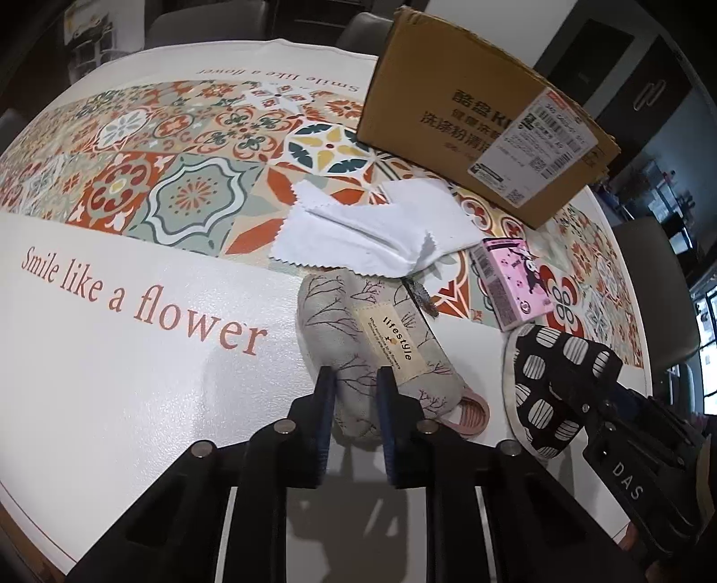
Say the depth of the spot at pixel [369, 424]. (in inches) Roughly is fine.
approximately 4 in

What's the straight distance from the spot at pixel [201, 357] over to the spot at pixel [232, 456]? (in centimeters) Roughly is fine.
approximately 9 cm

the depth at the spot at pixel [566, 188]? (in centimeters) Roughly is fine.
approximately 20 cm

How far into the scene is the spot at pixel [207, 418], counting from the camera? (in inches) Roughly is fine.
approximately 5 in

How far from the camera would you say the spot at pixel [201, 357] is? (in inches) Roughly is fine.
approximately 5 in

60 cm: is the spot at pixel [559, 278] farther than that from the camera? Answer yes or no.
no

